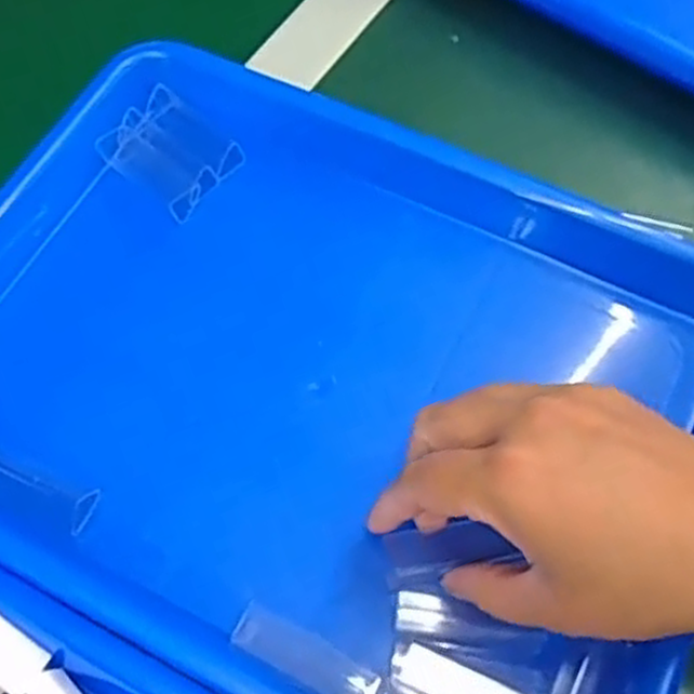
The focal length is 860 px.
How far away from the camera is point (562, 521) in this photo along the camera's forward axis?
0.252m

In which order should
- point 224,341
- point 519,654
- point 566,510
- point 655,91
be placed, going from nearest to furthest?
point 566,510 → point 519,654 → point 224,341 → point 655,91

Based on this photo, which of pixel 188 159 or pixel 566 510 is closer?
pixel 566 510

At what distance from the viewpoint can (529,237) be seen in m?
0.392

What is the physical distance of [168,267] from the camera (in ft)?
1.313

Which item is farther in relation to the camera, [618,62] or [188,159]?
[618,62]

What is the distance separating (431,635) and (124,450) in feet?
0.474

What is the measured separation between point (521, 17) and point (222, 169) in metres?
0.189

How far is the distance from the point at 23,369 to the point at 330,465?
0.141m

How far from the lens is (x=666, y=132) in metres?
0.450

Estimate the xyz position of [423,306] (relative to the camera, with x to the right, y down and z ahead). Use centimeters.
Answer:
(3.4, -1.8, 38.6)

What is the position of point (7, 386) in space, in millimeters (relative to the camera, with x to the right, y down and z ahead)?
(-146, 17, 365)

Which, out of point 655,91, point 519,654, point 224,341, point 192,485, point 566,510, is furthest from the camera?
point 655,91

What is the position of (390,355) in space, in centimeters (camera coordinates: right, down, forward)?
(1.9, 0.4, 37.8)

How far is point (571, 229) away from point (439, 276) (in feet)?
0.201

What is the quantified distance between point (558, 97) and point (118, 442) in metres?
0.289

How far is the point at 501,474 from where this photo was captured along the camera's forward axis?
0.261 m

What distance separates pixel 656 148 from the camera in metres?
0.453

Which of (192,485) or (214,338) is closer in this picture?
(192,485)

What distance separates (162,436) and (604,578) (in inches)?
7.46

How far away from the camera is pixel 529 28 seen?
46.9cm

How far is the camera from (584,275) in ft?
1.277

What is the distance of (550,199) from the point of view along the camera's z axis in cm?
38.9
